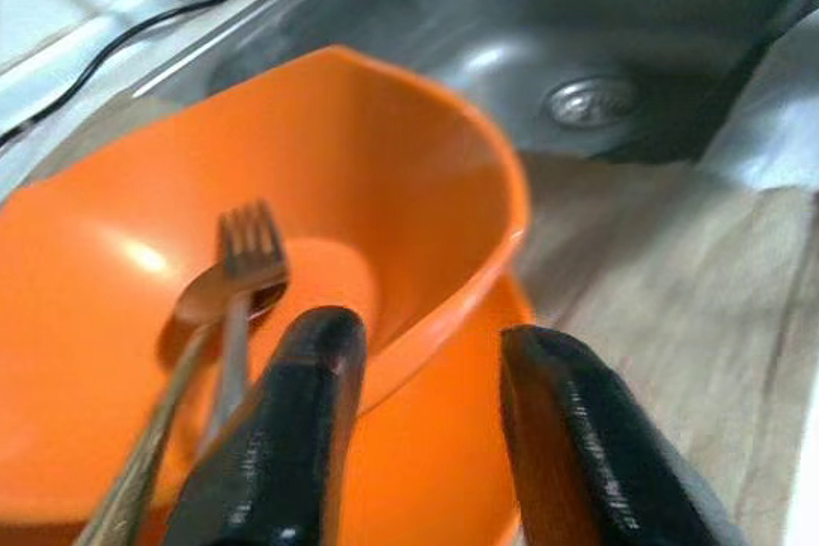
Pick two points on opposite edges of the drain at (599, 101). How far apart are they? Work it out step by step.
True size ≈ 8.7 cm
Endpoints: (547, 107), (635, 98)
Size in the image = √((635 - 547)² + (107 - 98)²) = 88 px
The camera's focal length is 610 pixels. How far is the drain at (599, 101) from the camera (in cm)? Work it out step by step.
Distance from the camera = focal length · true size / size in the image = 610 · 8.7 / 88 = 60.3 cm
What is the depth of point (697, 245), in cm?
21.3
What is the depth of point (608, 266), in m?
0.22
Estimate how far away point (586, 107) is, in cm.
61.3
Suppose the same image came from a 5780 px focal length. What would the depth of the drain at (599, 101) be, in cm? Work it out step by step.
Distance from the camera = focal length · true size / size in the image = 5780 · 8.7 / 88 = 571.4 cm
